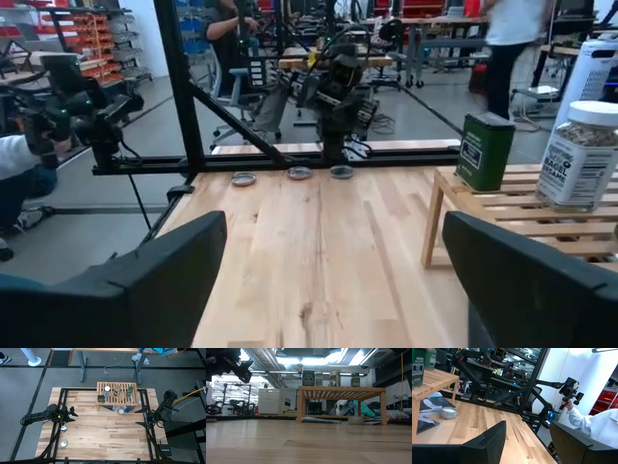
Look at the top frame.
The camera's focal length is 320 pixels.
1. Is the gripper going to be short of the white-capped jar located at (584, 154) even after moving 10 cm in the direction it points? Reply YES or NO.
YES
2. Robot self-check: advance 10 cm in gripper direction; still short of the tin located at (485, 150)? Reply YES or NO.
YES
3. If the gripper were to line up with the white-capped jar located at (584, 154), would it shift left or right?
right
